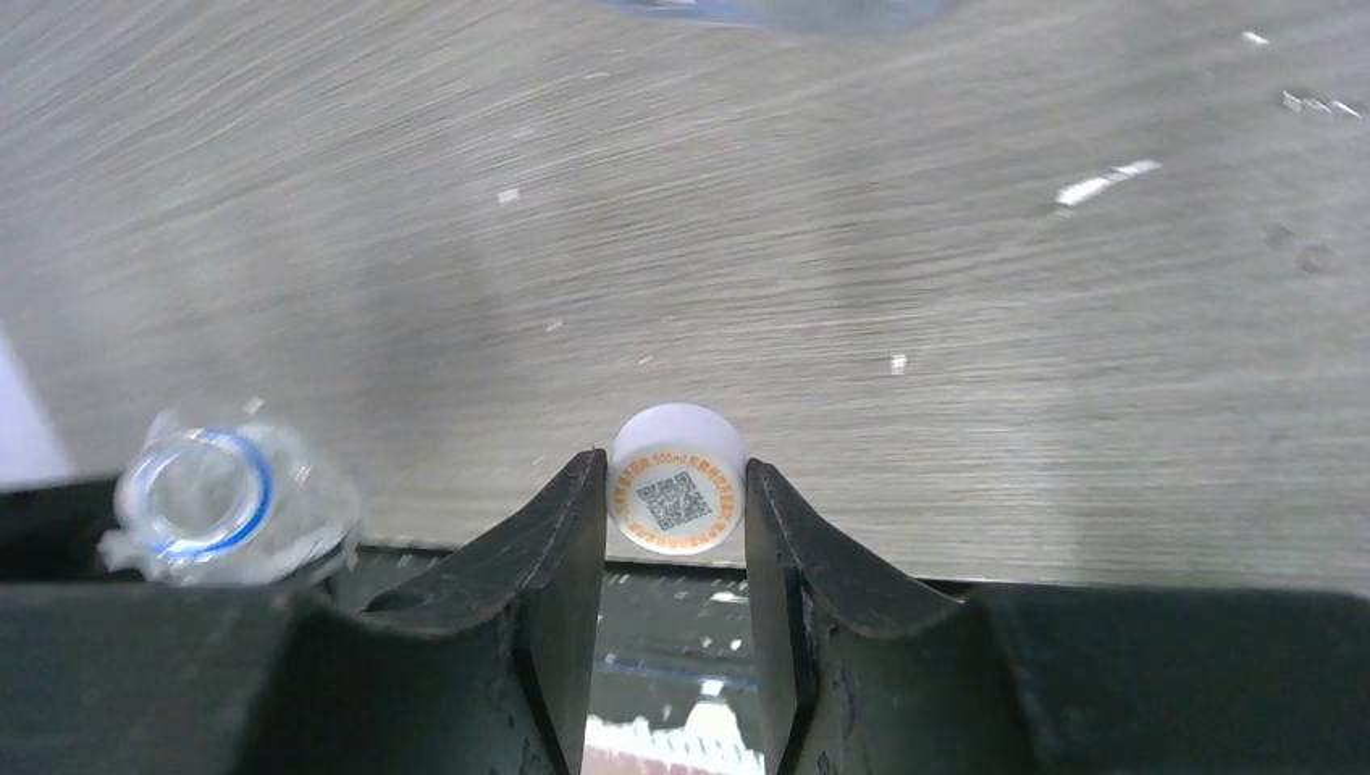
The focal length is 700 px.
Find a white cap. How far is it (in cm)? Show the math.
Pixel: (677, 456)
Opposite edges: (670, 554), (682, 405)
Size in the image = sqrt((682 - 670)^2 + (554 - 405)^2) = 149 px
Physical size: about 3.2 cm
Depth = focal length * physical size / size in the image = 700 * 3.2 / 149 = 15.0 cm
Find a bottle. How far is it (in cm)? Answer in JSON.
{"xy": [235, 501], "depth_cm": 17.8}
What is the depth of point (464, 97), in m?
0.308
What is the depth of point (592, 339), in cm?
32.5
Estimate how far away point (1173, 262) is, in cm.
21.7
